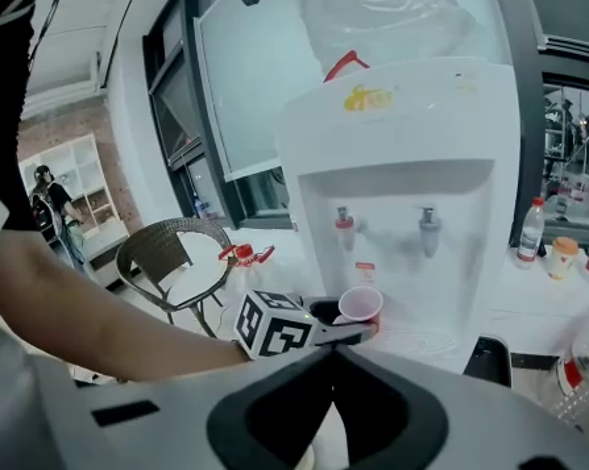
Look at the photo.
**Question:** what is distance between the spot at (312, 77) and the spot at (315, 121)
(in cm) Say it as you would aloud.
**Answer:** Eighty-two centimetres.

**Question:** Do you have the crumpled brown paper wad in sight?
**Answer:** No.

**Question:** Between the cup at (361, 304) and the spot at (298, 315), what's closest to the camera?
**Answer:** The spot at (298, 315).

